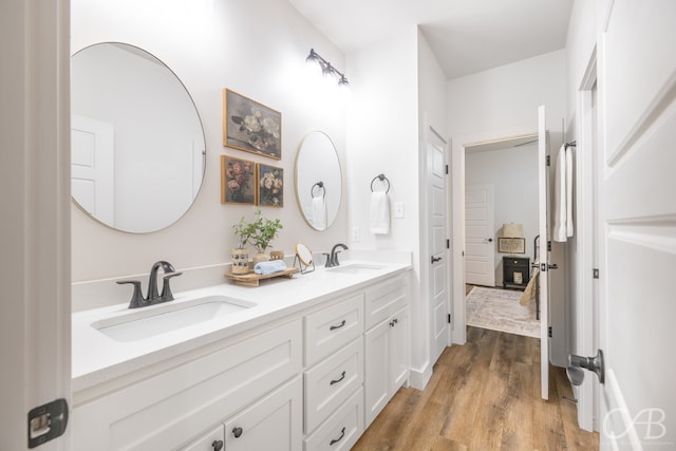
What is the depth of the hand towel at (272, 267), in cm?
153.5
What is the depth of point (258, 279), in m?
1.497
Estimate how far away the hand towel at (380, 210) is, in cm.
229.1
